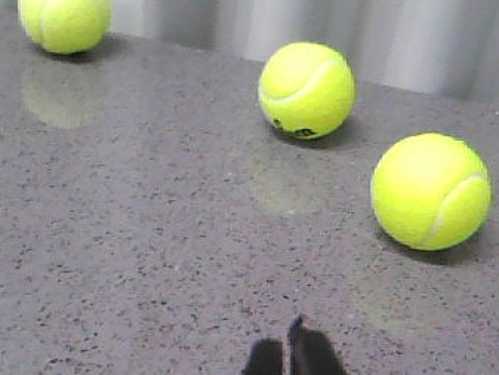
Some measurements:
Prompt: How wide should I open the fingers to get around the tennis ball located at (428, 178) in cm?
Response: About 6.6 cm.

